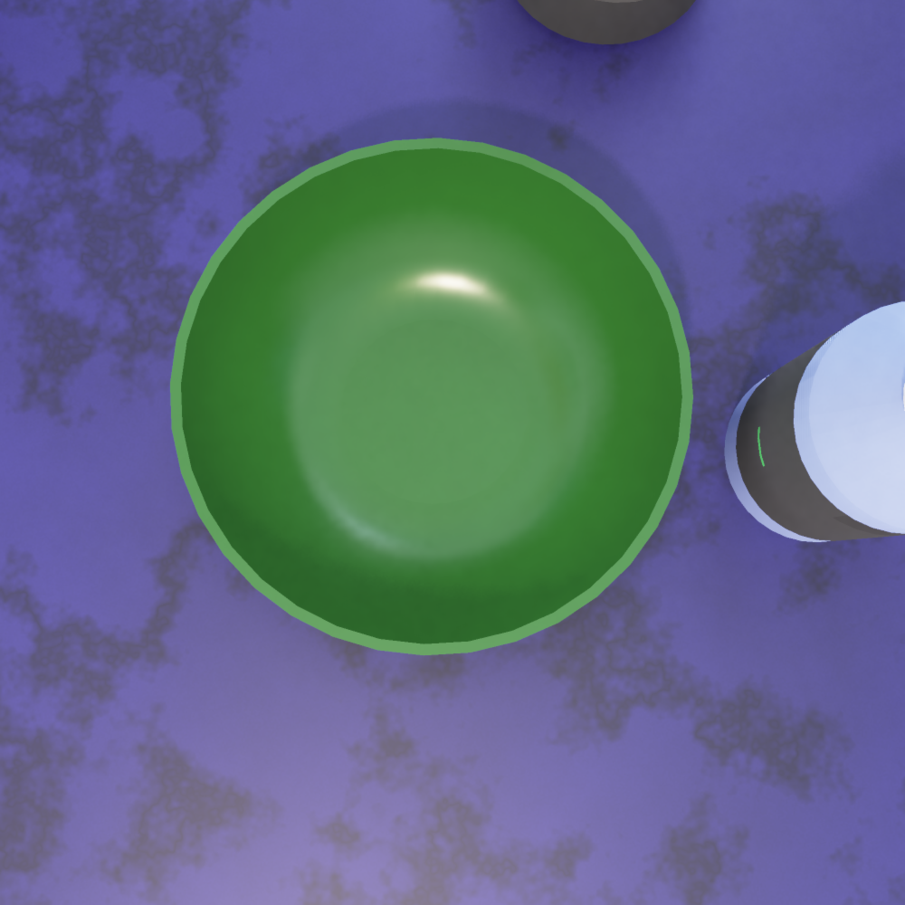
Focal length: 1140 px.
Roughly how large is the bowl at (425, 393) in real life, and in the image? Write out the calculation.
Actual span ~ 14.3 cm
Endpoints: (199, 280), (664, 512)
Span in pixels = sqrt((664 - 199)**2 + (512 - 280)**2) = 520 px
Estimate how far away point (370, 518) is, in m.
0.349
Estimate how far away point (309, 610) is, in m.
0.308
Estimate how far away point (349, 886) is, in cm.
34.2
